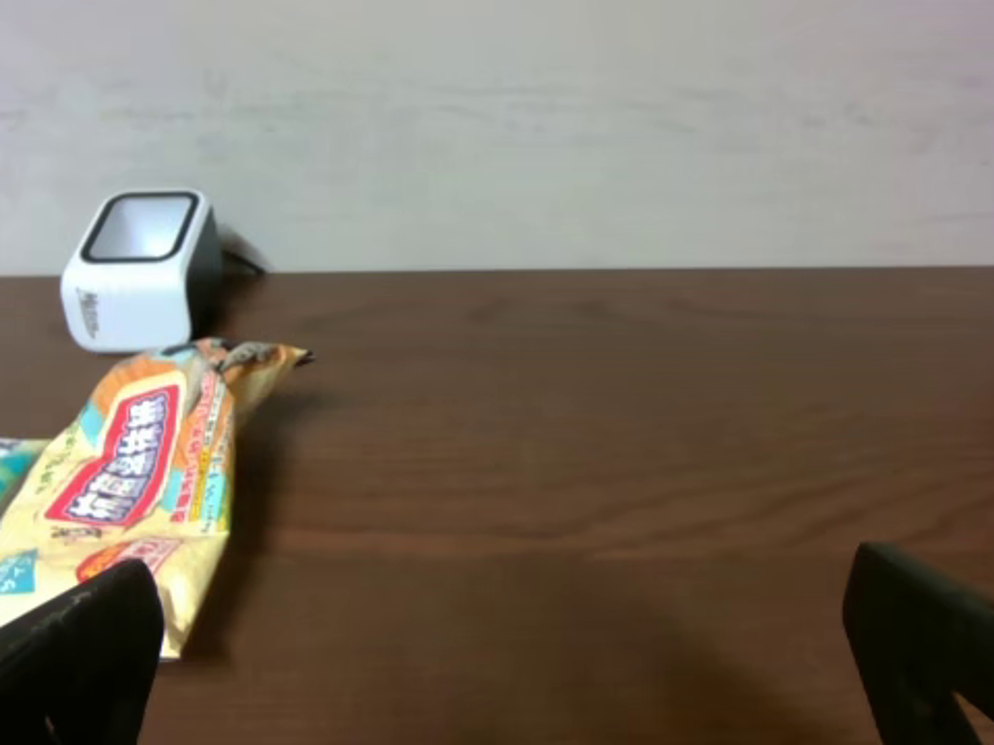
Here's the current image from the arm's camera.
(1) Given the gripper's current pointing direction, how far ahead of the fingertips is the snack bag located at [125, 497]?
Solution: About 18.1 centimetres.
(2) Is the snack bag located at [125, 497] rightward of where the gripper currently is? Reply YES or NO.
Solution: NO
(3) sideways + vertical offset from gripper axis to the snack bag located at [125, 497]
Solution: Left 16.8 centimetres / down 10.9 centimetres.
